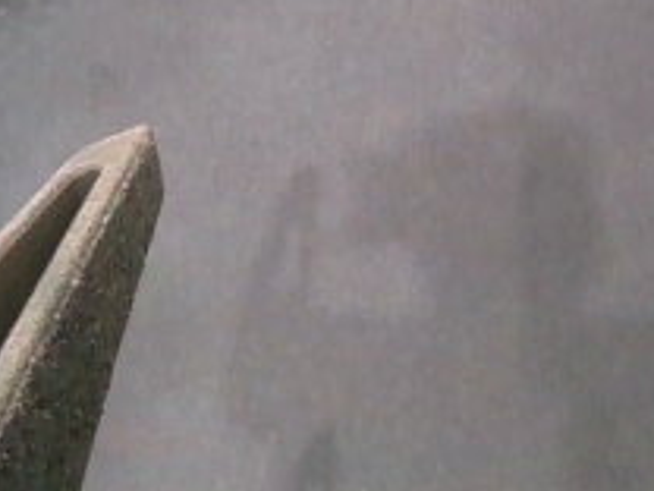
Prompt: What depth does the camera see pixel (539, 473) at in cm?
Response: 22

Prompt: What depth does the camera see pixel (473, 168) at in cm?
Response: 25

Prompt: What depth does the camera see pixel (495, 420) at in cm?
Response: 23

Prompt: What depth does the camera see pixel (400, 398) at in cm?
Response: 24

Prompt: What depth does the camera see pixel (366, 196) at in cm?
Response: 25

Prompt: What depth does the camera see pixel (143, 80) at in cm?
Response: 28

